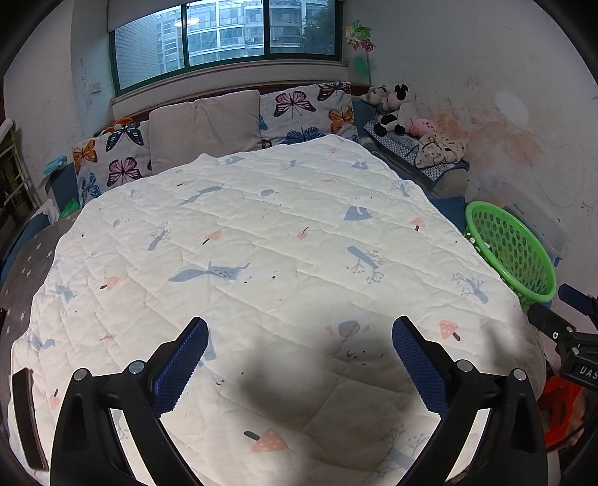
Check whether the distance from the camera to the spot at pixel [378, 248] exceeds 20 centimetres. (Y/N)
Y

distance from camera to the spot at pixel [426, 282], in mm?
247 millimetres

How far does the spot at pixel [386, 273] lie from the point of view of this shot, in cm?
25.9 centimetres

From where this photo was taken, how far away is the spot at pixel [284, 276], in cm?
25.9 centimetres

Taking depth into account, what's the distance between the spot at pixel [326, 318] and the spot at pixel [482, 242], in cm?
28.8 centimetres

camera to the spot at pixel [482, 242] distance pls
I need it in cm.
28.3 centimetres

